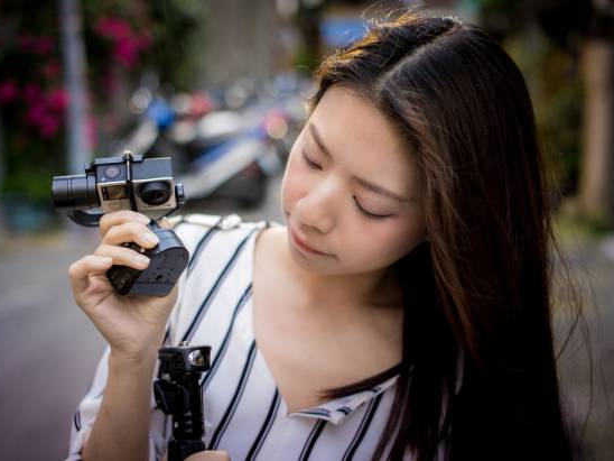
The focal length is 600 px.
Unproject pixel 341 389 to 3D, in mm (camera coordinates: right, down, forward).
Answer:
(80, 373, 1406)

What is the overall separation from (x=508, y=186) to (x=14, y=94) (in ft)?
20.3

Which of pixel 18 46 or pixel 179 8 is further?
pixel 179 8

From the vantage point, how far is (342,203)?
1.28 m

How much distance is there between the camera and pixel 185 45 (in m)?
8.83

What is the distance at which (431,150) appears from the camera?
124 centimetres

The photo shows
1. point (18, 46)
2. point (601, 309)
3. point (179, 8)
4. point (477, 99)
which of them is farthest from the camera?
point (179, 8)

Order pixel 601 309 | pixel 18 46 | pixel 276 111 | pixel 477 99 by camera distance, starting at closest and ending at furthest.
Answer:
pixel 477 99
pixel 601 309
pixel 18 46
pixel 276 111

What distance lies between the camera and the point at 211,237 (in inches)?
60.9

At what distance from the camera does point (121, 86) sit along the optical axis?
24.9 ft

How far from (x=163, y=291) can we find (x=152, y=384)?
189 mm

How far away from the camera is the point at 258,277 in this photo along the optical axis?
1552 mm

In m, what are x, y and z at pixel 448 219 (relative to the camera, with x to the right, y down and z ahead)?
(0.31, -0.02, 1.31)

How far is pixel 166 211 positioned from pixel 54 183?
21cm

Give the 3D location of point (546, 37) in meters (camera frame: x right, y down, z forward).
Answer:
(3.61, -2.91, 9.12)

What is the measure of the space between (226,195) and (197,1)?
3.93m

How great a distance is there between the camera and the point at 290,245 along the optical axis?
1395 millimetres

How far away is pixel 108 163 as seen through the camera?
44.0 inches

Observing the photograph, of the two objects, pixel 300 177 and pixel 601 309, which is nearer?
pixel 300 177

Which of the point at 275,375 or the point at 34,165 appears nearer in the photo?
the point at 275,375

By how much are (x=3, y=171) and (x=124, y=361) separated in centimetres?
609

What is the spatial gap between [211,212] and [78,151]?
1.77 m

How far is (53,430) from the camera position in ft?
9.58
